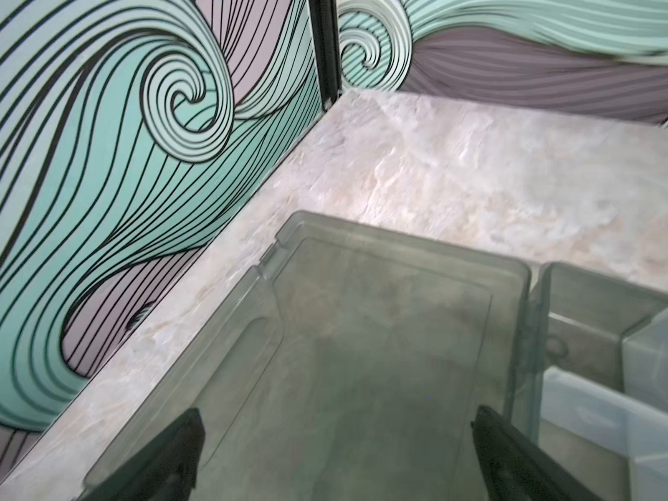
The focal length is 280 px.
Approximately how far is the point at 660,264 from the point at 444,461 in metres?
0.231

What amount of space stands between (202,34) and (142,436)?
329 millimetres

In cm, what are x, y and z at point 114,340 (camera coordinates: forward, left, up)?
(28.0, 21.6, -8.3)

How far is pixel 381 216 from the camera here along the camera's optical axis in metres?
0.284

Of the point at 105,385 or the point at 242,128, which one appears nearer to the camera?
the point at 105,385

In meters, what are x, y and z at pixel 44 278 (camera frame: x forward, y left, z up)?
(0.220, 0.222, -0.020)

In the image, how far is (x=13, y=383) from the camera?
21.4 centimetres

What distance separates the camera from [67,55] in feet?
0.666

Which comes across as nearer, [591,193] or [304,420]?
[304,420]

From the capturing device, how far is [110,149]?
9.42 inches

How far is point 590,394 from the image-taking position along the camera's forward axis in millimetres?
124

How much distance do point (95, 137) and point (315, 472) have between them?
0.279 m

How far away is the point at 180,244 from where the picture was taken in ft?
1.063

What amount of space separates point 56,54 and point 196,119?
112 mm

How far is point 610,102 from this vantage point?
348mm

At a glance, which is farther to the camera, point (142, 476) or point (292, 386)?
point (292, 386)

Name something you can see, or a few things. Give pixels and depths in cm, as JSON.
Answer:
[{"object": "flat lid", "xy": [376, 325], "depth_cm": 21.3}]

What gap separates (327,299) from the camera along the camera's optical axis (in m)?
0.231
